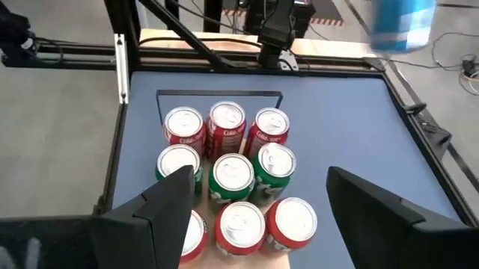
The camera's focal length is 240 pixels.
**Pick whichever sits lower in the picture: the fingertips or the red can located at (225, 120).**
The fingertips

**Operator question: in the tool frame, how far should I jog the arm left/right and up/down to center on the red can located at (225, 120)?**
Left by 3.7 centimetres, down by 5.3 centimetres

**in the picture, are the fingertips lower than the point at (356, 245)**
No

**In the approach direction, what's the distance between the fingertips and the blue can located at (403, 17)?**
16.1 centimetres

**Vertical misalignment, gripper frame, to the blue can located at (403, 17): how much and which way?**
Up by 8.1 centimetres

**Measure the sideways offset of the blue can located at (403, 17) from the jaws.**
Right by 14.4 centimetres

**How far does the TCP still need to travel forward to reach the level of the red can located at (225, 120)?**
25.6 centimetres

